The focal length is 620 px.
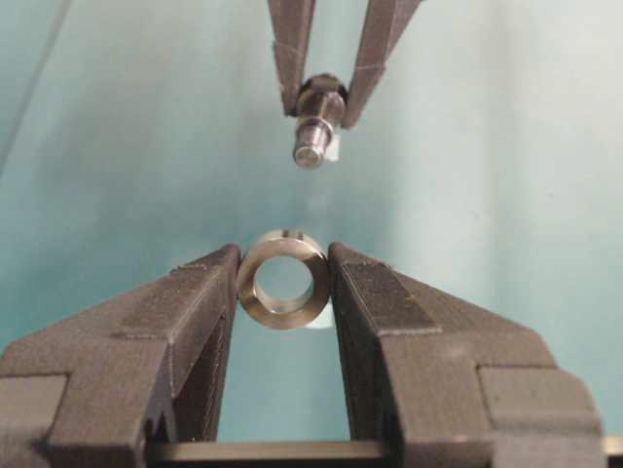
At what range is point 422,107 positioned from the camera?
317 millimetres

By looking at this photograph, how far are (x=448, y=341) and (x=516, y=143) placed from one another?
253mm

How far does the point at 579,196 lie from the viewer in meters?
0.303

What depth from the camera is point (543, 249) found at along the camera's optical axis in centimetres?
28.8

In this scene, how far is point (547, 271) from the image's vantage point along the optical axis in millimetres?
284

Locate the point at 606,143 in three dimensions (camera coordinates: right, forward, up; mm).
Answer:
(160, 320, 45)

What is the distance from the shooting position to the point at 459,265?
0.924ft

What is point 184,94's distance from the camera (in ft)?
0.996

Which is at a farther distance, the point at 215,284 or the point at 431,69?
the point at 431,69

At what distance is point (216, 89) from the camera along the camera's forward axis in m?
0.307

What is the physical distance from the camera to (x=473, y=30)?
1.137ft

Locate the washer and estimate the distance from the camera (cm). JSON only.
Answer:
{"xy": [283, 279], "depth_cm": 26.8}

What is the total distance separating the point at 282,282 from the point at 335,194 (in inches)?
2.02

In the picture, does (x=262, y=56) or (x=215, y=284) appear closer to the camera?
(x=215, y=284)

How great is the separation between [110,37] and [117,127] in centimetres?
5.6

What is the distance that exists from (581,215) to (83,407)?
0.280 m

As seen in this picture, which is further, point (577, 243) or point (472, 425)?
point (577, 243)

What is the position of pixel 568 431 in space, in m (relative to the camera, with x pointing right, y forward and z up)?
(0.030, 0.068, -0.022)
